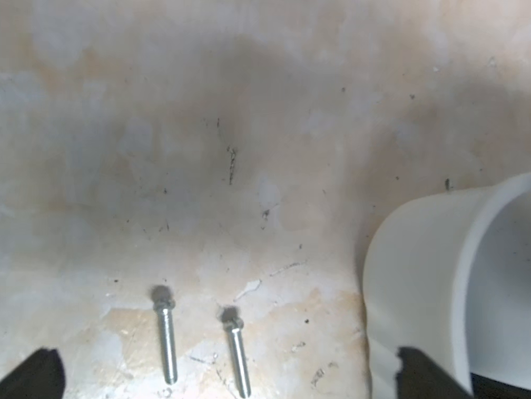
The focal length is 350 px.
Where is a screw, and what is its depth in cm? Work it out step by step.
Pixel: (235, 323)
Edge pixels: (233, 317), (242, 397)
Span in the image = √((242 - 233)² + (397 - 317)²) = 81 px
Actual span ≈ 3.5 cm
Distance from the camera = focal length × actual span / span in the image = 350 × 3.5 / 81 = 15.1 cm
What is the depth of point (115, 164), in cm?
15.2
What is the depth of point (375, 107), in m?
0.191
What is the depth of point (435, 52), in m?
0.205
